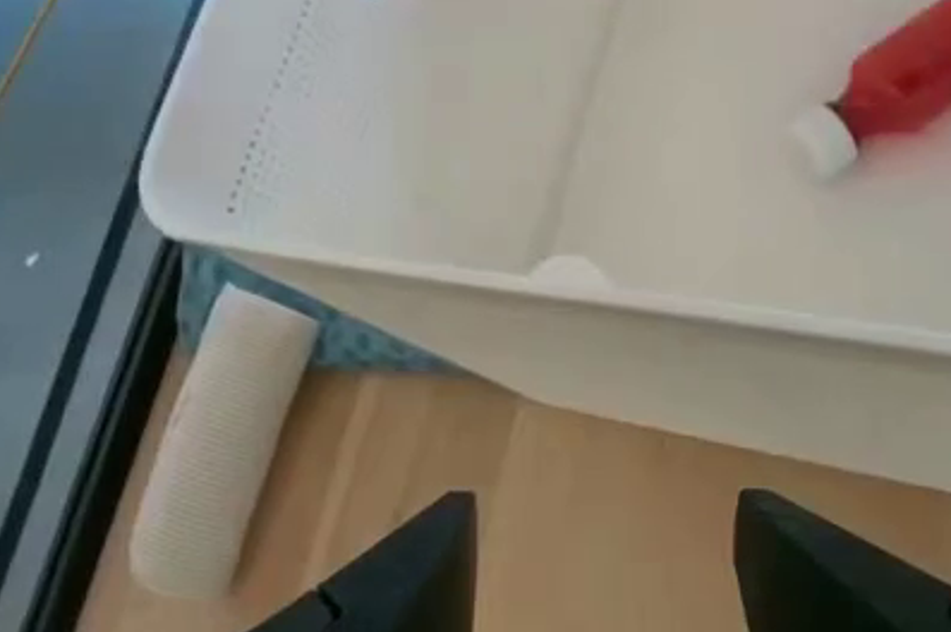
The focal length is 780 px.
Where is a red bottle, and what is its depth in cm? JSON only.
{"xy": [930, 68], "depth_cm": 32.2}
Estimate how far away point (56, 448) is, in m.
1.840
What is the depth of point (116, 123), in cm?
210.1
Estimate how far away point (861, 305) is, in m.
0.330
